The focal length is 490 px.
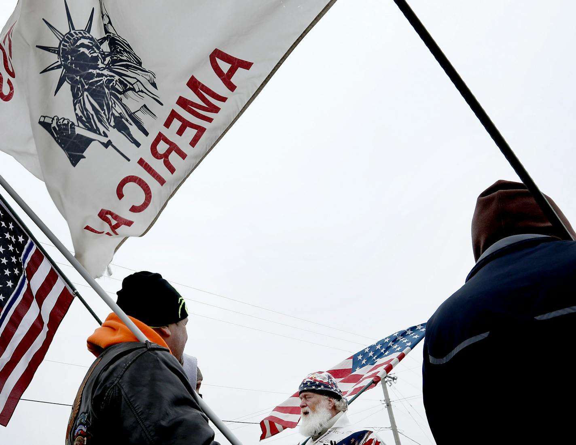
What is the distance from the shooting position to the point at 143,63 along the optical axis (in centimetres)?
224

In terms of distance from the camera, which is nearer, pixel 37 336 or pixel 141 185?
pixel 141 185

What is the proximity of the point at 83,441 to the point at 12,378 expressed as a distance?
4.80 feet

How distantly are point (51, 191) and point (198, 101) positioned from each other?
935mm

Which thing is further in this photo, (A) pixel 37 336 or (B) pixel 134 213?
(A) pixel 37 336

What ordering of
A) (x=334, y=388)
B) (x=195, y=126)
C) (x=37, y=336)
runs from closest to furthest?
(x=195, y=126) → (x=37, y=336) → (x=334, y=388)

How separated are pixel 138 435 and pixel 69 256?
1118 mm

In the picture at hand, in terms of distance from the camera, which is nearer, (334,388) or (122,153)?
(122,153)

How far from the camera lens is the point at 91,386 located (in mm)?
1802

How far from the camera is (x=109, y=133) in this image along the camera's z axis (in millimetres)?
2346

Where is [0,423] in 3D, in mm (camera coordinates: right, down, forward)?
(-1626, 1136, 2740)

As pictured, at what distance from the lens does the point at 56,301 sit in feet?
9.53

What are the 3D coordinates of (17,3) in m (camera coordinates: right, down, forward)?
(-1.40, -1.13, 2.50)

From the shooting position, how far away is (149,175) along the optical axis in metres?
2.29

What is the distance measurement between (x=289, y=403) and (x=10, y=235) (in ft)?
22.3

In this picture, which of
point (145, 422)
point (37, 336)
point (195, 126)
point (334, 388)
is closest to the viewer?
point (145, 422)

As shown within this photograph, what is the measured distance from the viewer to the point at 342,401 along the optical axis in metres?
5.27

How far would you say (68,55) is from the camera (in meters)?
2.38

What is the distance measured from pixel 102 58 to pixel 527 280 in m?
2.07

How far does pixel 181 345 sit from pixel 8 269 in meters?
1.25

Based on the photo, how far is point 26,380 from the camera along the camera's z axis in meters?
2.86

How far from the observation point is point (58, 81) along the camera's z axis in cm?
242

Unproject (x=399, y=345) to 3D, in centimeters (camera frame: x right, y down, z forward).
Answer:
(179, 197, 782)
